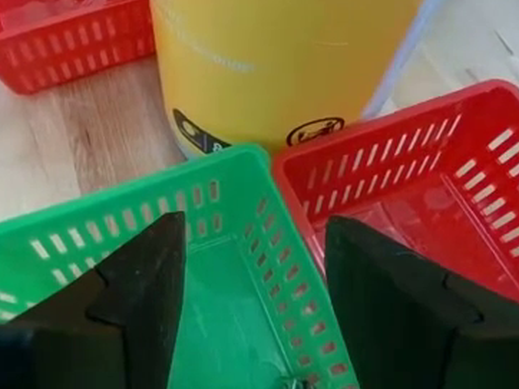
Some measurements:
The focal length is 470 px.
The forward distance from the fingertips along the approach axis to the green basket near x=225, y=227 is 9.1cm.
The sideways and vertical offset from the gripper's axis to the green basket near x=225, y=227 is 0.4cm to the left and 5.3cm down.
